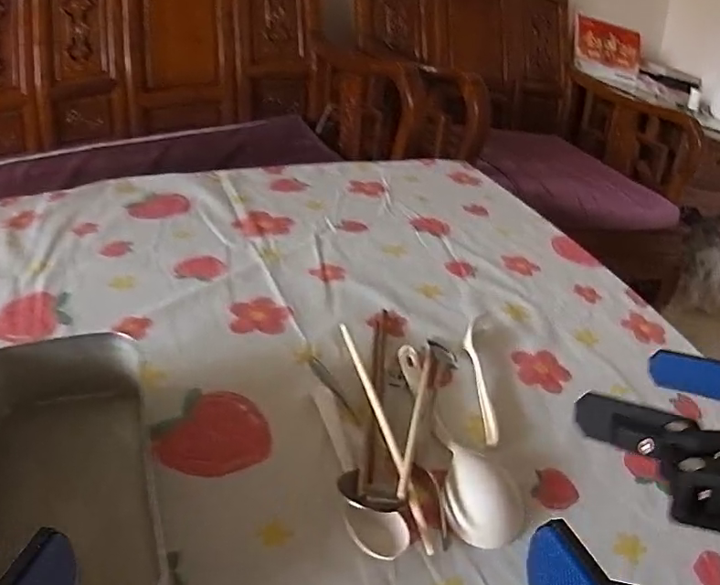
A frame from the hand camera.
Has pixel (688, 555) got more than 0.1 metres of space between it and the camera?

yes

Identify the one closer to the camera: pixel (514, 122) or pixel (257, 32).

pixel (257, 32)

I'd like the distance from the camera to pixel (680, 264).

It's roughly 1.313 metres from the lens.

